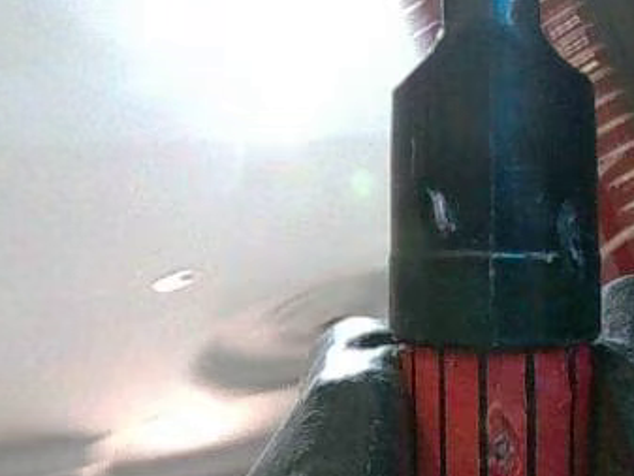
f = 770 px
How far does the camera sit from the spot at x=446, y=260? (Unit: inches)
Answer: 3.0 in
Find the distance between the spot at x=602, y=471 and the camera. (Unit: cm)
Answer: 6.9 cm
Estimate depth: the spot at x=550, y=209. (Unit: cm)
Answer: 7.4 cm
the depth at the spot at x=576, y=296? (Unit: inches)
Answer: 2.9 in
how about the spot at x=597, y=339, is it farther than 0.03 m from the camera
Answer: yep
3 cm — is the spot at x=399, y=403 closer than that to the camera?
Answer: nope
